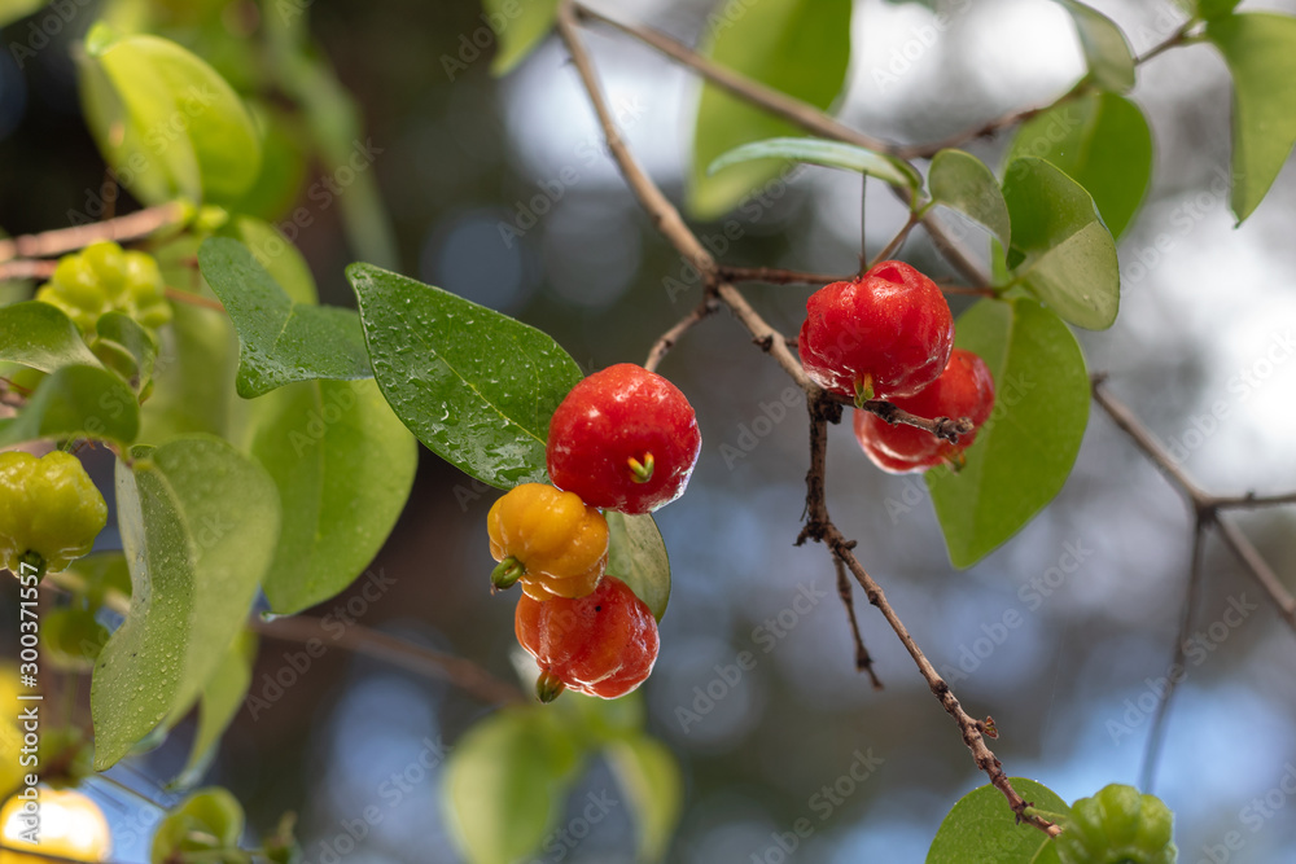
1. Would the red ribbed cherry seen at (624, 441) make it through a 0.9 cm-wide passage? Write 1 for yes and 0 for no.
0
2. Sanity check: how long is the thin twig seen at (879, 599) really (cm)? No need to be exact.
7 cm.
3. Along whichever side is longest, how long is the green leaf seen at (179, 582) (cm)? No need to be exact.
5 cm.
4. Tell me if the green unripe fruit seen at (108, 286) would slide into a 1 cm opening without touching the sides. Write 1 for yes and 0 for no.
0
